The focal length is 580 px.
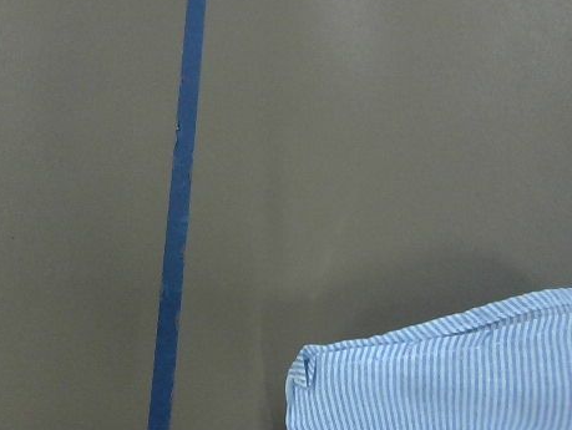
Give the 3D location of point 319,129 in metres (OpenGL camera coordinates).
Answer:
(0.016, 0.042, -0.283)

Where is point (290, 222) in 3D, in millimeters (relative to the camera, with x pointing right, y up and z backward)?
(2, -4, -271)

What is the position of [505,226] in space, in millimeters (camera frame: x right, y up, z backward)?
(100, -5, -266)

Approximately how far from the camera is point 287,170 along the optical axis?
0.28 metres

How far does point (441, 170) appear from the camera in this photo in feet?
0.90

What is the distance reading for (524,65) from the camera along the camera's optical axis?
286mm

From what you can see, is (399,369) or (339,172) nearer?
(399,369)

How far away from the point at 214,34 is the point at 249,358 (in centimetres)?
16.4

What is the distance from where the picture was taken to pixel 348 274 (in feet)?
0.86

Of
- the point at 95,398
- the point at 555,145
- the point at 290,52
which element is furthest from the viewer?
the point at 290,52

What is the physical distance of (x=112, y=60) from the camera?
0.982ft

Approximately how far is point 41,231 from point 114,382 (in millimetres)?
80

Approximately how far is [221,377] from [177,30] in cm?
17.6

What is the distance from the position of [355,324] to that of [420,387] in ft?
0.13

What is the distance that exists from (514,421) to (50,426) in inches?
7.72

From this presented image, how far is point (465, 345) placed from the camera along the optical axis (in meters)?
0.23

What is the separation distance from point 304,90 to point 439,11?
0.263 ft

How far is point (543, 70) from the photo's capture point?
0.28 meters

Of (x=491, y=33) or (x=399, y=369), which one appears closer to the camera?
(x=399, y=369)

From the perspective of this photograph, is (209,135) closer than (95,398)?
No

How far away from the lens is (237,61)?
0.30 m

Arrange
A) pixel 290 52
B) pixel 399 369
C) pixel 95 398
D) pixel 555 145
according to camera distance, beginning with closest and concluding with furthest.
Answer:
pixel 399 369, pixel 95 398, pixel 555 145, pixel 290 52

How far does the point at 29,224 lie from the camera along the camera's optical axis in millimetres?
276
